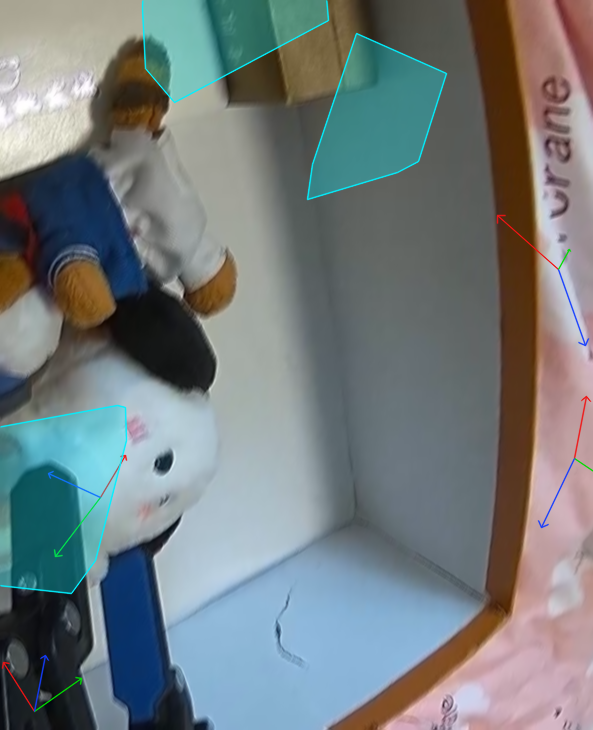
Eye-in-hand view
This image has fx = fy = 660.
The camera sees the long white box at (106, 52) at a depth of 18.0 cm.
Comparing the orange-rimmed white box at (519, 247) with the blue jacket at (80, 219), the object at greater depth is the orange-rimmed white box.
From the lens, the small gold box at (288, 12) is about 18.3 cm away.
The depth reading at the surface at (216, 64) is 20.2 cm.
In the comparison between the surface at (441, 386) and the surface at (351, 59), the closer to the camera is the surface at (351, 59).
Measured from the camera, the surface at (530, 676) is 70.7 cm away.
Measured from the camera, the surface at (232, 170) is 25.1 cm away.
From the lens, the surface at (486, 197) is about 20.7 cm away.
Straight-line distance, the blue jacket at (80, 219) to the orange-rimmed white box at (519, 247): 13.7 cm.
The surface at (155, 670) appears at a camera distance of 18.4 cm.
